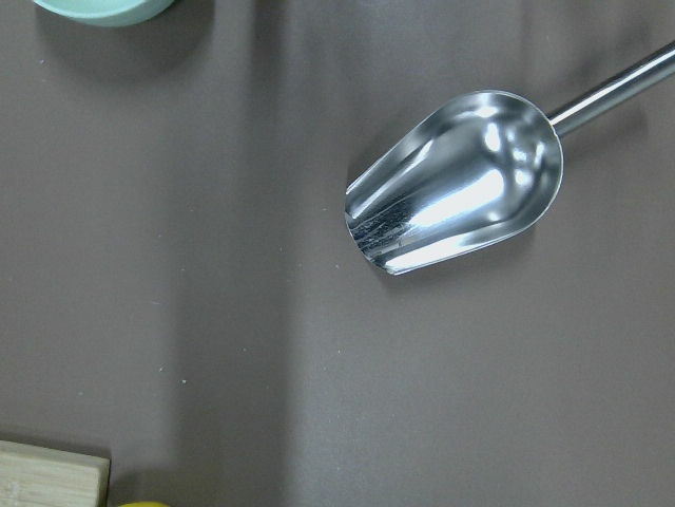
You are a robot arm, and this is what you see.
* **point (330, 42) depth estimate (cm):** 35.9
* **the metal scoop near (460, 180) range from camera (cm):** 33.4
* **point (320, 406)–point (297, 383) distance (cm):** 2.3
